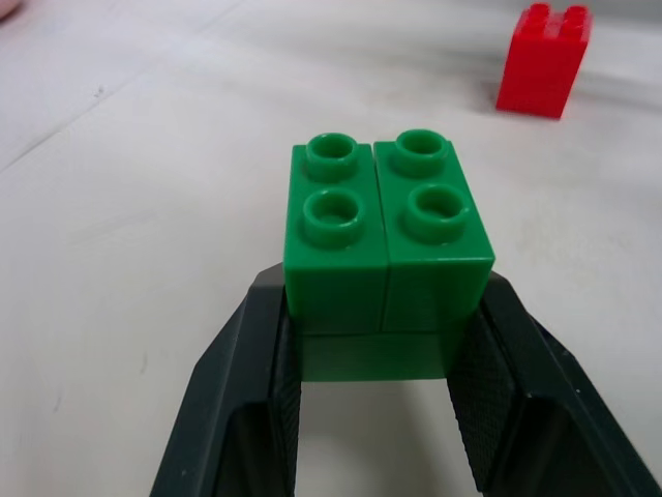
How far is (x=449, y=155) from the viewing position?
0.083m

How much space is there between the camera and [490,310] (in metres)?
0.071

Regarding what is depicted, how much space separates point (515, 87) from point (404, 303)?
0.547ft

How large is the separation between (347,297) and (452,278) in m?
0.017

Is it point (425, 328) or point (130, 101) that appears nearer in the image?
point (425, 328)

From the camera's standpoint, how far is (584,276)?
13.5cm

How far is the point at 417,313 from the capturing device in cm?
7.0

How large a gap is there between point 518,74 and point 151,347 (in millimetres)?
191

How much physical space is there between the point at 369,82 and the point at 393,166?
0.552 feet

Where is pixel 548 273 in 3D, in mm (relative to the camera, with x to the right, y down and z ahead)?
(73, 8, 137)

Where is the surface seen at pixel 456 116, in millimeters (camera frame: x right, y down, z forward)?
(63, -67, 204)

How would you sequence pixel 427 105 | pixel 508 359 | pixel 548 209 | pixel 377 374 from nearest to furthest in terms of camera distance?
pixel 508 359, pixel 377 374, pixel 548 209, pixel 427 105

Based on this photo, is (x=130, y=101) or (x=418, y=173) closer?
(x=418, y=173)

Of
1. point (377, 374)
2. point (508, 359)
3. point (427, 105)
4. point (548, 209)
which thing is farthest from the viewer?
point (427, 105)

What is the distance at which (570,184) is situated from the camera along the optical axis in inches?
6.52

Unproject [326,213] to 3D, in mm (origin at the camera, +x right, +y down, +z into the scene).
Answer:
(-1, -6, 73)

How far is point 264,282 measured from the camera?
0.081 m

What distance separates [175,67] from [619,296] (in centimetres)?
27.8

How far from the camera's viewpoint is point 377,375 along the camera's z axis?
8.5cm

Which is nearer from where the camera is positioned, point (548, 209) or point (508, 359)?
point (508, 359)

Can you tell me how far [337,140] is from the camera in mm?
84

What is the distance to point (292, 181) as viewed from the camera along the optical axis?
0.265 feet

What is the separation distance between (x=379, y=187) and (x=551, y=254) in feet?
0.310
